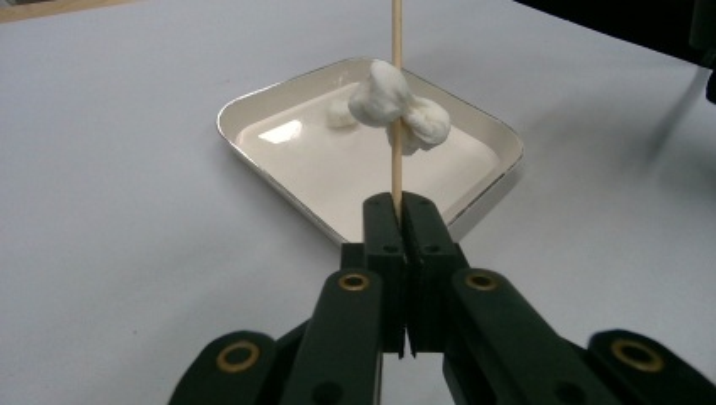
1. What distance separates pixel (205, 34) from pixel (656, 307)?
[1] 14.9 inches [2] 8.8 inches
[1]
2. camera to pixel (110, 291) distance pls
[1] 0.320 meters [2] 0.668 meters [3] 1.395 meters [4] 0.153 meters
[4]
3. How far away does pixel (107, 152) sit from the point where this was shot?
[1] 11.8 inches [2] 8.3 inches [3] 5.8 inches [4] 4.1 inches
[2]
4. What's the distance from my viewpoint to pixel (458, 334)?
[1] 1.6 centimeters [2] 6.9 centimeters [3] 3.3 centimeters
[2]
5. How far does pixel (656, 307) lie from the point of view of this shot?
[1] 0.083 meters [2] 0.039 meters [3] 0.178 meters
[3]
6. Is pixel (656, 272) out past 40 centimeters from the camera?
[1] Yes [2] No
[2]
